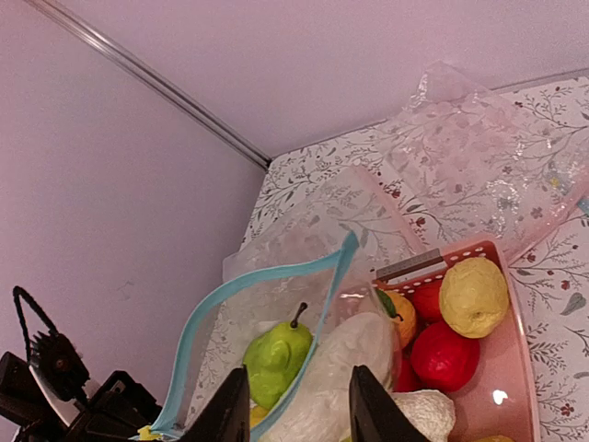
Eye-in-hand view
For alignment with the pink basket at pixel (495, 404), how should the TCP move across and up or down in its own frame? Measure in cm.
Right: 21.4 centimetres / down: 20.0 centimetres
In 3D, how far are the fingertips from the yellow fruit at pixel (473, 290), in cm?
20.4 centimetres
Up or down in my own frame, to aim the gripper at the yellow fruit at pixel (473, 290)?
Down
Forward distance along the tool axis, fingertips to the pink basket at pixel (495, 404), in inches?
3.1 inches
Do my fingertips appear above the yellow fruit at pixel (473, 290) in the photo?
No
